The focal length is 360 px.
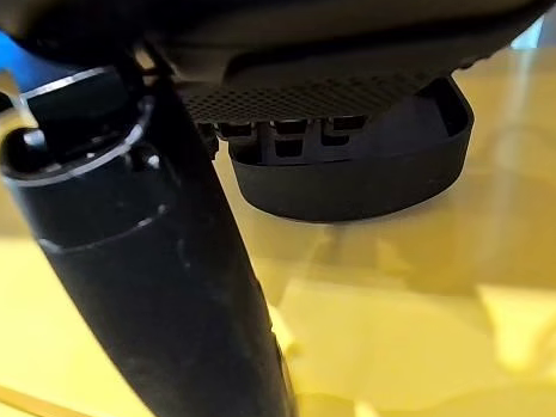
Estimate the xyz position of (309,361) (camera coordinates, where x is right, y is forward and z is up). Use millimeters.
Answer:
(14, 153, -67)

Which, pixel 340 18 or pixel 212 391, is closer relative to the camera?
pixel 340 18

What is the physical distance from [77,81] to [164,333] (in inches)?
1.79

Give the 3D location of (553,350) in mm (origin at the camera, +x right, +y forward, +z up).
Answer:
(114, 150, -59)

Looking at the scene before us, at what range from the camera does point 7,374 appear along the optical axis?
17.0 cm

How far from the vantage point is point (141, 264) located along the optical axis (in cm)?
6.0

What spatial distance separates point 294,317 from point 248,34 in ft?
0.480

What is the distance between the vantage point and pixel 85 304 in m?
0.063

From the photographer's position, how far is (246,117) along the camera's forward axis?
79 mm

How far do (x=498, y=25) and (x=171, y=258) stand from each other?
0.058 metres

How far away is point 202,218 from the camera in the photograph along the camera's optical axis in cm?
6.4

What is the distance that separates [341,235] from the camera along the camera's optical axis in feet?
0.731

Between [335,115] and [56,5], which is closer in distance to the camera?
[56,5]

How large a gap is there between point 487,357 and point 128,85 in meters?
0.165

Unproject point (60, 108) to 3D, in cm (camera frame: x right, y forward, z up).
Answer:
(-3.3, 5.4, 1.5)

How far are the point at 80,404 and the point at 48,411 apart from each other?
0.067 ft

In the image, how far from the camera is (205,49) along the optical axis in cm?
5.3

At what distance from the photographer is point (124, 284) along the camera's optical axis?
0.060 metres

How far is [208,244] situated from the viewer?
0.216 feet

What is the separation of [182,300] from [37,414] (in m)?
0.157
